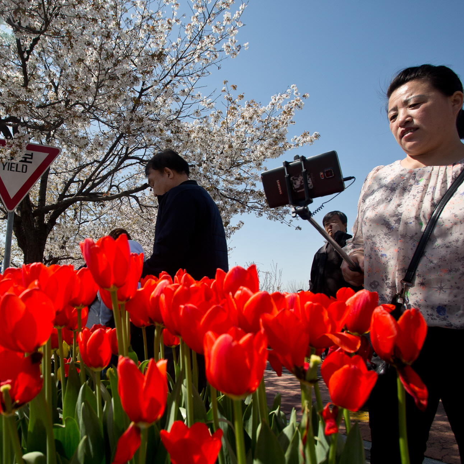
[request] What is the depth value of the selfie stick at (308, 215)?
[reply] 84.9 cm
[request] Tell me how far into the scene the black shoulder bag strap at (429, 232) sits, measured from the camera.
[reply] 95.9 cm
[request] Of the spot at pixel (374, 274) and the spot at pixel (317, 336), is the latter farther from the camera? True or false?
[reply] false
[request] Is the spot at pixel (456, 215) less than 50 cm away from where the picture was taken? True or false?
[reply] false
[request] Estimate the camera's range to the spot at pixel (443, 220).
[reply] 95.4 cm
